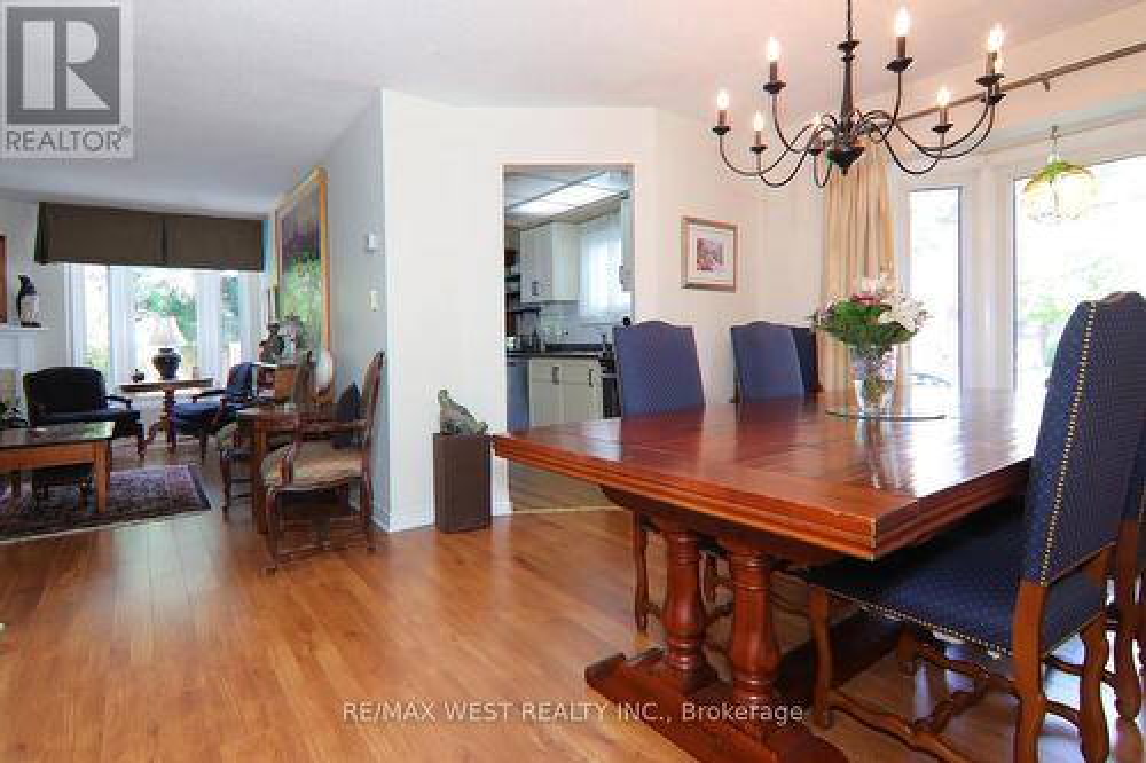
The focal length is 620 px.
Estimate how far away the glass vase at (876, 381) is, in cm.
196.3
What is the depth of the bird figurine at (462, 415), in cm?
330.1
